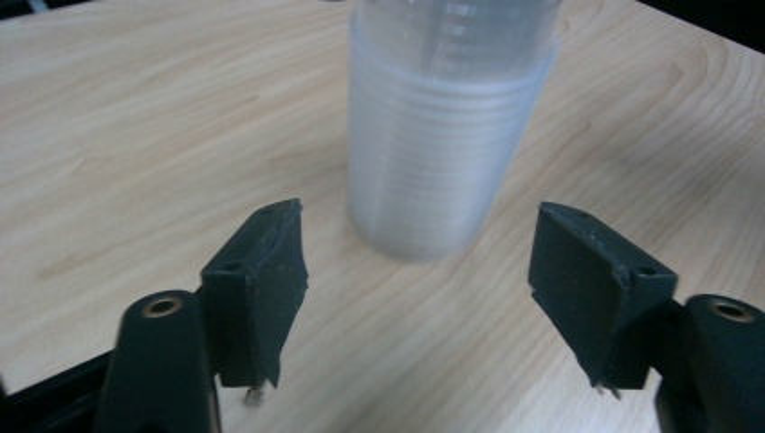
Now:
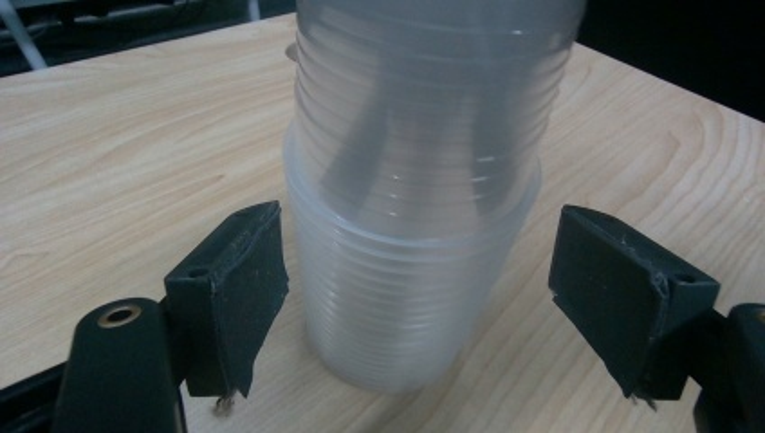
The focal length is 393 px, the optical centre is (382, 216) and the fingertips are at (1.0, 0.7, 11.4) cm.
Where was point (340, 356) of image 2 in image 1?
[375, 224]
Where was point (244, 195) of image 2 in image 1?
[278, 112]
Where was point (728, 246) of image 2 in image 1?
[717, 160]
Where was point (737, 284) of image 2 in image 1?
[721, 191]
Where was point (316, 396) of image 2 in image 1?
[353, 263]
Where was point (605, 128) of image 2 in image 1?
[611, 60]
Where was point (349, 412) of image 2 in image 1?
[381, 275]
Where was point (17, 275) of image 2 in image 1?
[90, 172]
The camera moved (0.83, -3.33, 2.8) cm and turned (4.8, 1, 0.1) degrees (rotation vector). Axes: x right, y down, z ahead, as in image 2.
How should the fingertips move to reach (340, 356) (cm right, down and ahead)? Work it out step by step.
Same point in image 1: (375, 224)
Lens distortion: small
Without the rotation = (375, 224) rotated by (-4.8, -1, -0.1) degrees = (368, 257)
Shift in y = 257 - 356 = -99 px
Pixels from centre = 257 - 216 = 41 px
Depth = (focal length * move down - pixels from centre * move ahead) / shift = (393 * (-3.33) - 41 * 2.8) / (-99) = (-1308.69 - 114.8) / (-99) = -1423.49 / (-99) = 14.4 cm
Right of the camera = (x - centre x) * depth / focal length = (340 - 382) * 14.4 / 393 = -1.5 cm
Down from the camera = (y - centre y) * depth / focal length = (356 - 216) * 14.4 / 393 = 5.1 cm
Offset = (right, down, depth) - fingertips = (-1.5, 5.1, 14.4) - (1.0, 0.7, 11.4) = (-2.5, 4.4, 3.0) cm
Would closing now pinch that exact spot? no
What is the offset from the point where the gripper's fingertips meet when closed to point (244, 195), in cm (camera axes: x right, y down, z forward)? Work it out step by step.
Same point in image 1: (278, 112)
Lens distortion: small
Without the rotation = (278, 112) rotated by (-4.8, -1, -0.1) degrees = (272, 146)
Shift in y = 146 - 195 = -49 px
Pixels from centre = 146 - 216 = -70 px
Depth = (focal length * move down - pixels from centre * move ahead) / shift = (393 * (-3.33) - (-70) * 2.8) / (-49) = (-1308.69 - (-196)) / (-49) = -1112.69 / (-49) = 22.7 cm
Right of the camera = (x - centre x) * depth / focal length = (244 - 382) * 22.7 / 393 = -8.0 cm
Down from the camera = (y - centre y) * depth / focal length = (195 - 216) * 22.7 / 393 = -1.2 cm
Offset = (right, down, depth) - fingertips = (-8.0, -1.2, 22.7) - (1.0, 0.7, 11.4) = (-9.0, -1.9, 11.3) cm
Would closing now pinch that exact spot? no
